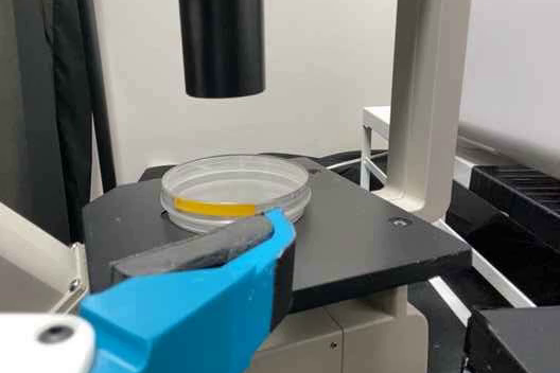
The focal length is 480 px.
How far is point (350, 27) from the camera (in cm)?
83.3
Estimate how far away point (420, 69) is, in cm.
27.7
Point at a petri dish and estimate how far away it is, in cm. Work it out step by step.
Location: (210, 191)
Edge pixels: (160, 200), (308, 182)
Apparent span = √((308 - 160)² + (200 - 182)²) = 149 px
Real span ≈ 8.5 cm
Depth = focal length × real span / apparent span = 480 × 8.5 / 149 = 27.4 cm
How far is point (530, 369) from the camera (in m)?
0.176
